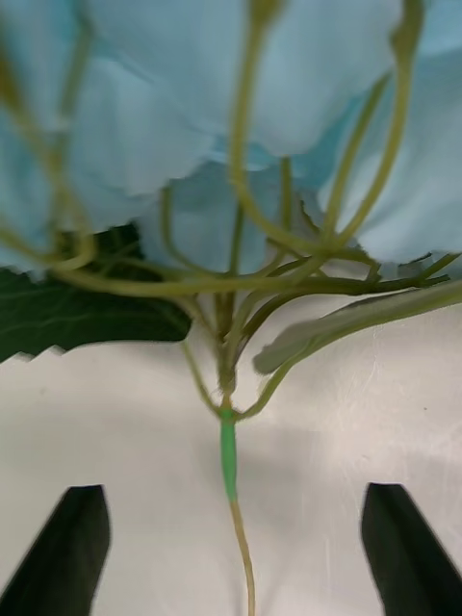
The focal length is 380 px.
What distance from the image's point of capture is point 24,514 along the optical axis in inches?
8.74

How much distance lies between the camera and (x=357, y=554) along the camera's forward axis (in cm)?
16.8

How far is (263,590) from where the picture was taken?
7.58 inches
